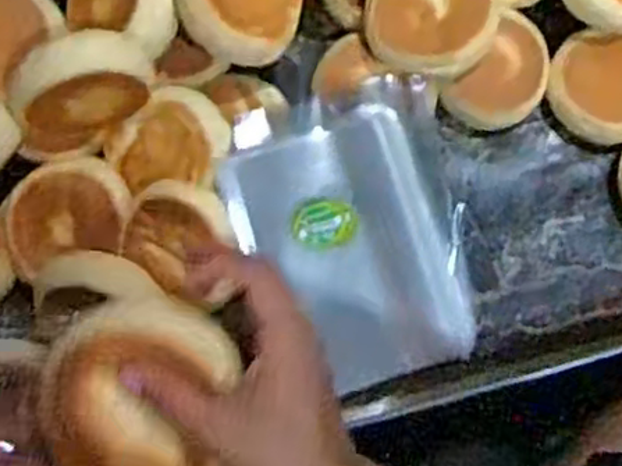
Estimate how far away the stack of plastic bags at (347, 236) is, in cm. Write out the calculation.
Endpoints: (307, 99), (388, 380)
Actual size: about 21.3 cm
Size in pixels = sqrt((388 - 307)^2 + (380 - 99)^2) = 292 px
Focal length: about 890 px
Depth = focal length * actual size / size in pixels = 890 * 21.3 / 292 = 64.9 cm
